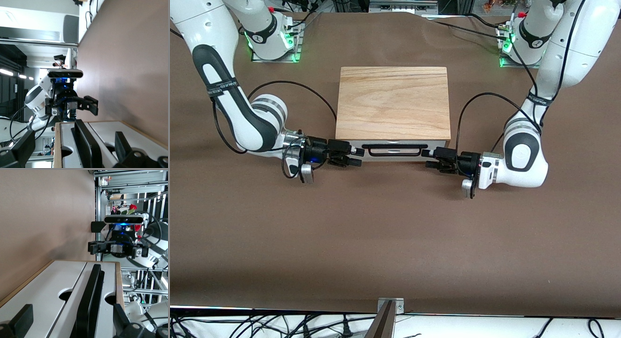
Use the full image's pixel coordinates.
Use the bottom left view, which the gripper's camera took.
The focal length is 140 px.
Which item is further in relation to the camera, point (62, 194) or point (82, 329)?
point (62, 194)

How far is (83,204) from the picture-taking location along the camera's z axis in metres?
0.865

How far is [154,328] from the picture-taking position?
680 mm

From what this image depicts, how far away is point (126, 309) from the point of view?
0.874 metres

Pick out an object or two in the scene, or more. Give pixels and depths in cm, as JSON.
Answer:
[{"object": "handle", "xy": [89, 300], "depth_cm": 18.4}, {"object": "top drawer", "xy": [102, 285], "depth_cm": 26.1}]

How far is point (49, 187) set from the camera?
15.83 inches

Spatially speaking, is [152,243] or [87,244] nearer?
[152,243]

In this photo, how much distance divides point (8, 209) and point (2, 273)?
11.8 centimetres

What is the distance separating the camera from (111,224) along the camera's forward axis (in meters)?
0.433

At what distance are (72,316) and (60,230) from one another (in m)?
0.359

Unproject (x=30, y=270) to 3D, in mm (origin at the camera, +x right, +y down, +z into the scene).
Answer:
(-129, 39, 325)

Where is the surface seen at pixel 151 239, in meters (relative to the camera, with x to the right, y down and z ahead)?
(0.244, -0.052, 0.492)

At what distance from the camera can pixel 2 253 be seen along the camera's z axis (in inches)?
9.43

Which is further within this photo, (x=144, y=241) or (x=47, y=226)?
(x=144, y=241)

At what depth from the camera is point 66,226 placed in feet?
1.835

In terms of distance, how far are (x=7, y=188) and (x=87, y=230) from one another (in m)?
0.783

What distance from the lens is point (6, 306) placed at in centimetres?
23.1

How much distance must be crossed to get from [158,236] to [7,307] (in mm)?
492
